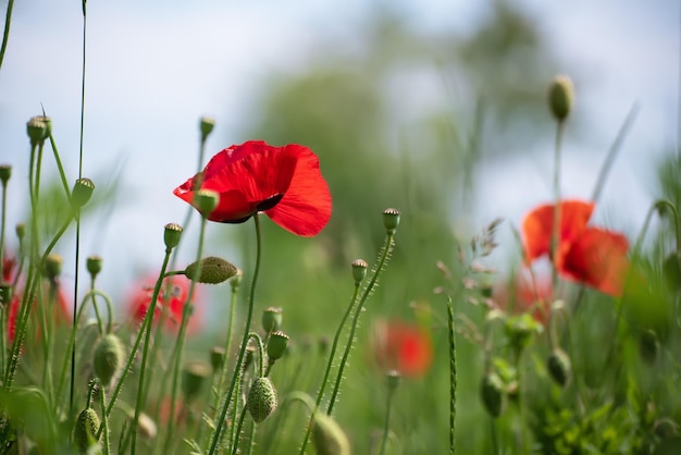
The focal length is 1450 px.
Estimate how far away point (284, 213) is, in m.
0.631
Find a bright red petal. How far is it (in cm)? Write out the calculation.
Pixel: (304, 196)
Edge pixels: (301, 234), (306, 147)
Span in the image = sqrt((306 - 301)^2 + (234 - 147)^2) = 87 px
Actual span: about 3.7 cm
Distance from the camera = focal length * actual span / span in the image = 1450 * 3.7 / 87 = 61.7 cm
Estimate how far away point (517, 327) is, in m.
0.754
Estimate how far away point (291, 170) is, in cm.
60.9
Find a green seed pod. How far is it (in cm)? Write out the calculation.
Pixel: (210, 270)
Edge pixels: (185, 272), (235, 269)
Span in the image = sqrt((235 - 185)^2 + (272 - 269)^2) = 50 px
Actual span: about 2.0 cm
Distance from the camera = focal length * actual span / span in the image = 1450 * 2.0 / 50 = 58.0 cm
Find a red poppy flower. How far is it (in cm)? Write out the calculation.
Pixel: (265, 186)
Edge pixels: (175, 188), (330, 196)
Span in the image = sqrt((330 - 175)^2 + (196 - 188)^2) = 155 px
Actual span: about 6.5 cm
Distance from the camera = focal length * actual span / span in the image = 1450 * 6.5 / 155 = 60.8 cm
